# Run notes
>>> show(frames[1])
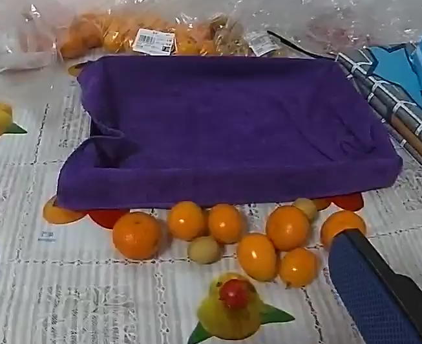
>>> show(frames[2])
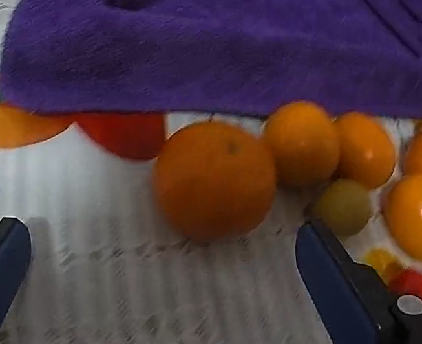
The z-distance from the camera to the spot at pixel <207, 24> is 143 millimeters.
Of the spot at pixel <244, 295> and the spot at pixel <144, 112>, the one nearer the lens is the spot at pixel <244, 295>.
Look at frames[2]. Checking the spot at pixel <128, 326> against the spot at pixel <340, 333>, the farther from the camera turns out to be the spot at pixel <128, 326>.
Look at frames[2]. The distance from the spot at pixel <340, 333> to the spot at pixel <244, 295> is 58 millimeters.
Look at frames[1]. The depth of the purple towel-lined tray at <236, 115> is 480 millimeters.
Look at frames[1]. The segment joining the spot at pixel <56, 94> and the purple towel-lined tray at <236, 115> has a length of 231 millimeters.
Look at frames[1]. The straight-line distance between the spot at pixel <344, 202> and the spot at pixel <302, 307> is 136 millimeters.
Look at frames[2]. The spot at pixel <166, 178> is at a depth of 125 millimeters.
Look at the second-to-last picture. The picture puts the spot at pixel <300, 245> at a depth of 341 millimeters.
